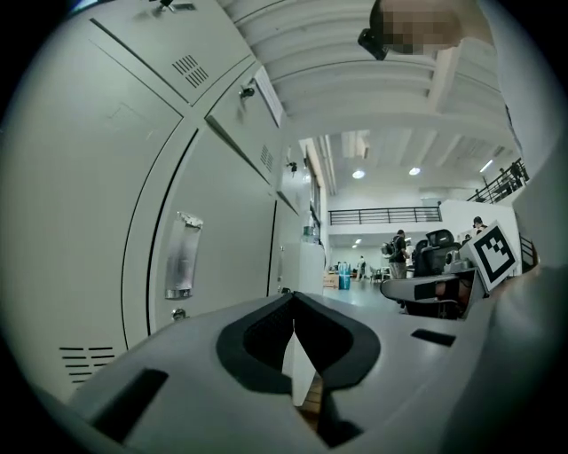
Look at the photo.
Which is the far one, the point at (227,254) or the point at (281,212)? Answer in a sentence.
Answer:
The point at (281,212) is deeper.
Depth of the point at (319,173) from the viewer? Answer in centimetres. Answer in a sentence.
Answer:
That's 538.9 centimeters.
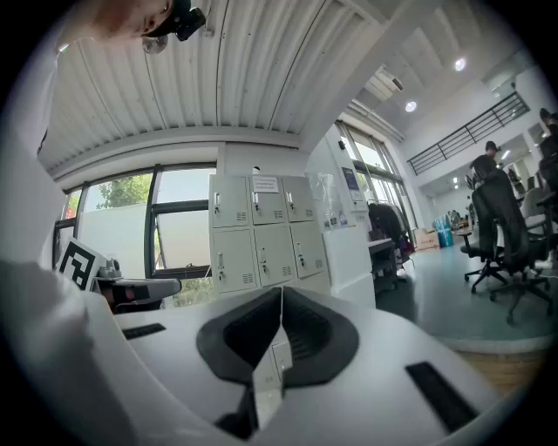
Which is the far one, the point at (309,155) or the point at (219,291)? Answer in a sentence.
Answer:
The point at (309,155) is deeper.
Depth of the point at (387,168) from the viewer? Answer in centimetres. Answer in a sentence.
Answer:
That's 368.9 centimeters.
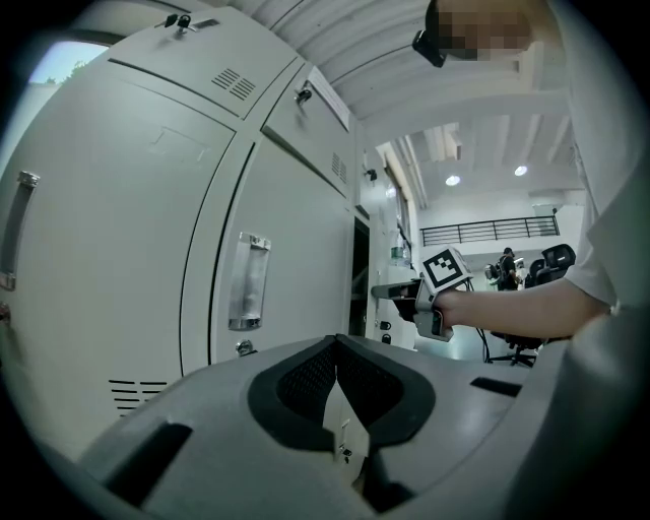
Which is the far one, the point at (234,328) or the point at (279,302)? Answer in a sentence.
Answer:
The point at (279,302) is deeper.
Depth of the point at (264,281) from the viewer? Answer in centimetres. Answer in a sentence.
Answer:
That's 18.3 centimeters.
